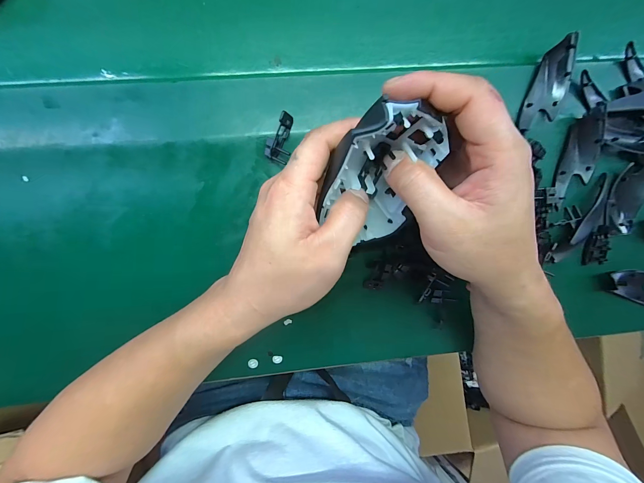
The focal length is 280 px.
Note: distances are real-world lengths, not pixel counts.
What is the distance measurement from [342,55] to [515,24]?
0.573ft

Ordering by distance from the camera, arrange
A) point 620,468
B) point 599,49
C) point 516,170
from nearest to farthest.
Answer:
point 516,170, point 620,468, point 599,49

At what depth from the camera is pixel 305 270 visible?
0.18m

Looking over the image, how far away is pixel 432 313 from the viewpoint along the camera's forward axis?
312 mm

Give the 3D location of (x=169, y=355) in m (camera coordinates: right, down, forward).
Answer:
(-0.110, 0.082, 0.201)

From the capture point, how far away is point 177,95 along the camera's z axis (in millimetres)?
253

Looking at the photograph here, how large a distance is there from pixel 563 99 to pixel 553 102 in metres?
0.01

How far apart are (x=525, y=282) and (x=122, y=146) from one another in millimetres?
345

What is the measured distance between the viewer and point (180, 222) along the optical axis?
0.893ft

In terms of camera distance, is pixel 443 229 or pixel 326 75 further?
pixel 326 75

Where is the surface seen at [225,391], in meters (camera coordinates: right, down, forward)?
(-0.135, 0.209, 0.390)

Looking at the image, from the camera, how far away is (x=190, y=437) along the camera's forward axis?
0.32m

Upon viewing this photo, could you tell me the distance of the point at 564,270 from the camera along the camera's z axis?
0.33 metres

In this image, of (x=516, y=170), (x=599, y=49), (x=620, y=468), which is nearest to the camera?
(x=516, y=170)

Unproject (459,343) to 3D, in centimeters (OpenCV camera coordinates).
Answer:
(15.0, 11.1, 30.5)

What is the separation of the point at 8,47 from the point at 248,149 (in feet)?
0.72

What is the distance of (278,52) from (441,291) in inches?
11.33

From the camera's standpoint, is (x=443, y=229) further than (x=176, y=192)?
No

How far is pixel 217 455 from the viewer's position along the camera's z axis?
1.007ft

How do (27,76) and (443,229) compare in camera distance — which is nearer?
(443,229)

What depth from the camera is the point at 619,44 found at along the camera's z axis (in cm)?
28.6

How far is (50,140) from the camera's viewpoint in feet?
0.81

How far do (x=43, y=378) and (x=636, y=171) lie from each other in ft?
2.06
